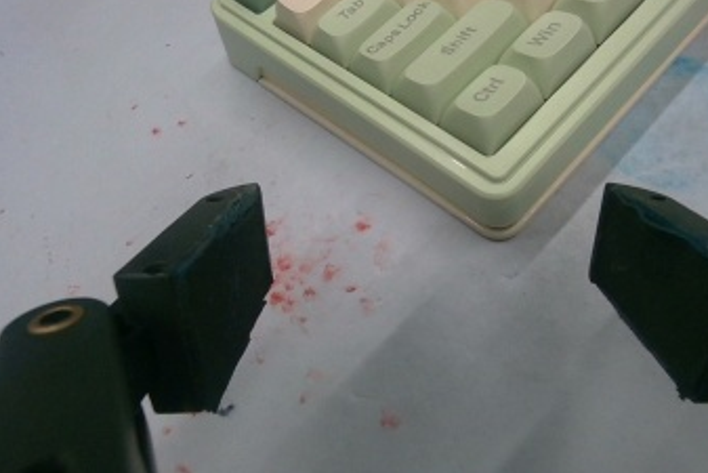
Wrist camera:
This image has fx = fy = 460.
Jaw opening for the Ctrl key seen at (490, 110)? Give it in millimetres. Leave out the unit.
22

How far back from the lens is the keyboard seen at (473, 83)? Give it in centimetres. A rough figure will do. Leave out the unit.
12

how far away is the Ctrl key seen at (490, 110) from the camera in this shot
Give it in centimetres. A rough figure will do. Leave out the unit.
11

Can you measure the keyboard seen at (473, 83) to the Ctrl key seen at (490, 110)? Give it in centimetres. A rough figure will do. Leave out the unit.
1

